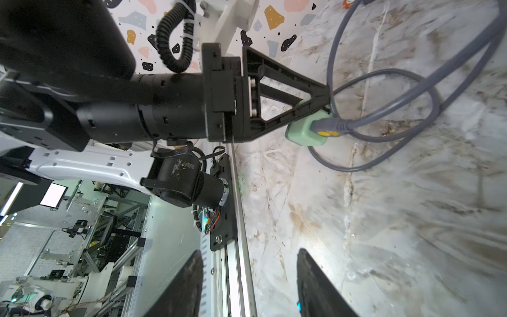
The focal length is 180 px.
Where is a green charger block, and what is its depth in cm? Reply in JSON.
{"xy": [298, 133], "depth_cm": 15.6}
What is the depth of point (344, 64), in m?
0.28
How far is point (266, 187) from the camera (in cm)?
30.9
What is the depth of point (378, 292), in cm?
15.7
